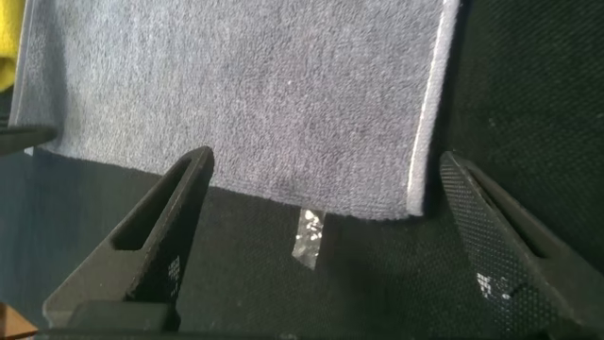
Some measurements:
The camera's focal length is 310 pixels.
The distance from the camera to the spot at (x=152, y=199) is 3.7 inches.
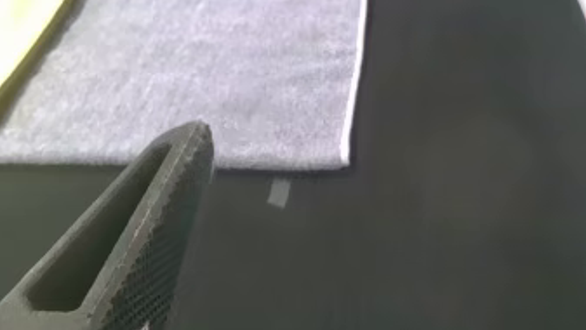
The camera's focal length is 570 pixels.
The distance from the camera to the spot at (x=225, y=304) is 14.5 inches.
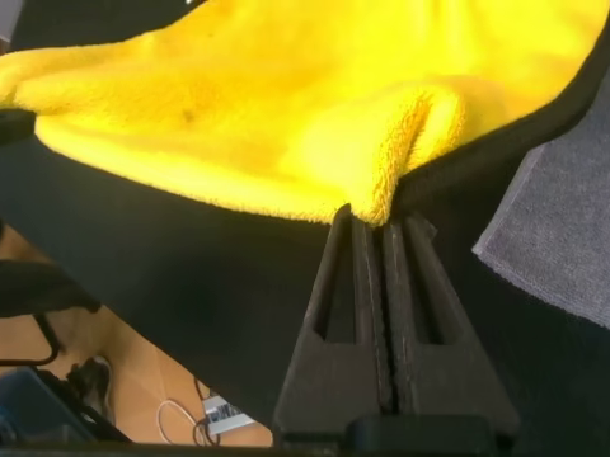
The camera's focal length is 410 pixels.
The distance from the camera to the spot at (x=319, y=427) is 2.8 inches.
